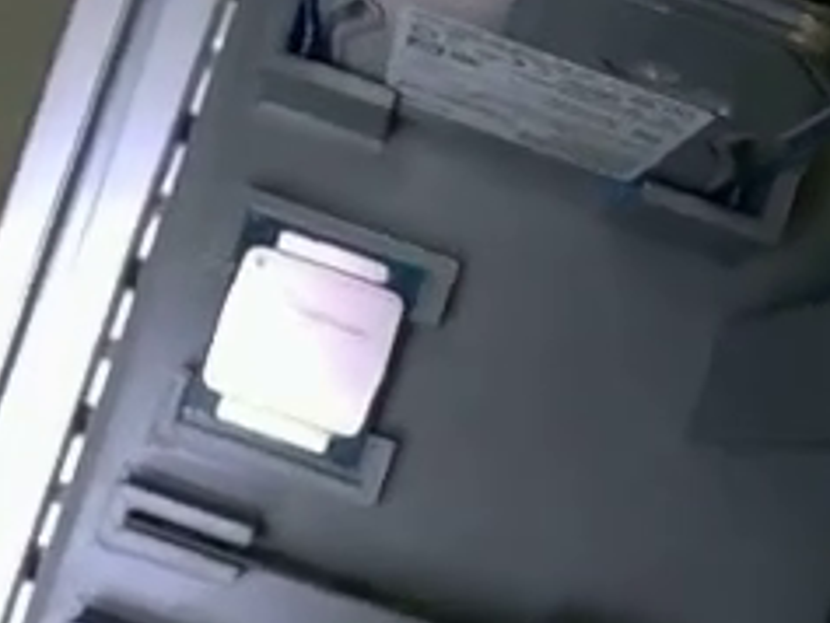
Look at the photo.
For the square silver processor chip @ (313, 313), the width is 4.3 cm.
